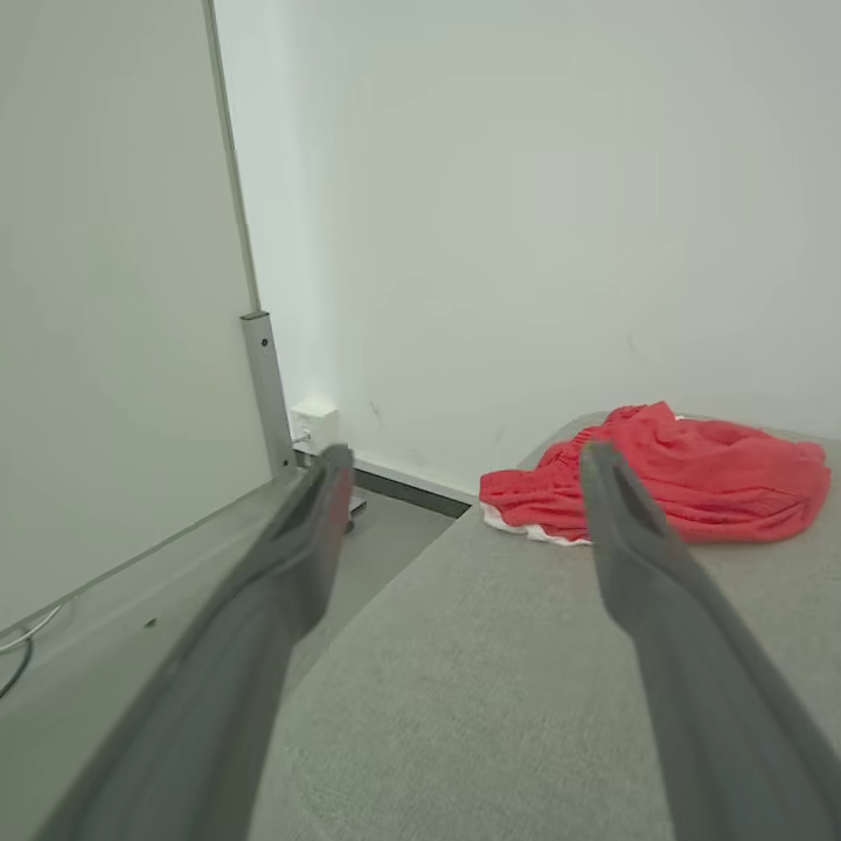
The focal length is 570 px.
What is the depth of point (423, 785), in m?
0.253
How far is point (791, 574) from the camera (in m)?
0.336
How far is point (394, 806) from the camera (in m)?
0.245
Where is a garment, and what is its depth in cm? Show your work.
Pixel: (681, 478)
Edges: (491, 473), (829, 473)
Apparent size = 829 − 491 = 338 px
True size ≈ 23.8 cm
Distance from the camera = focal length × true size / apparent size = 570 × 23.8 / 338 = 40.1 cm
